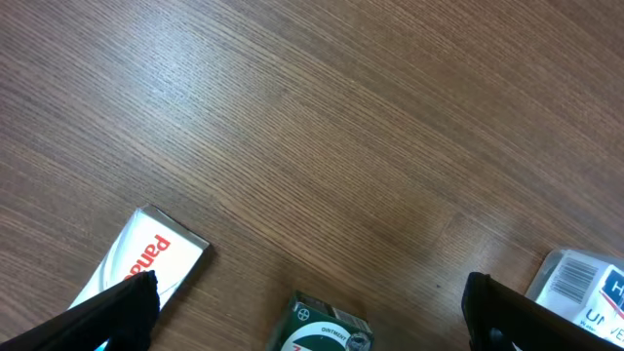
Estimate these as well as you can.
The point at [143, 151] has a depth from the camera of 8.7 in.
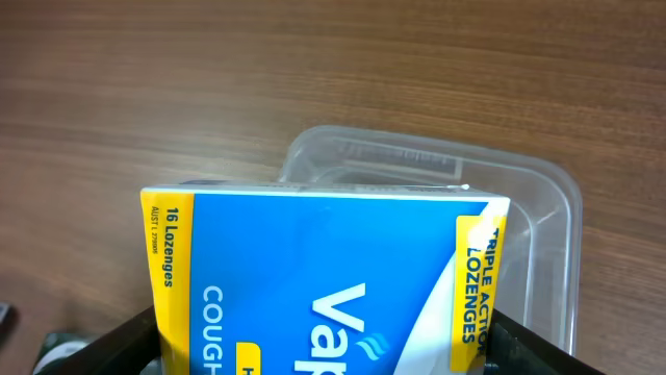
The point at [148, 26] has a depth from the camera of 14.9 in.
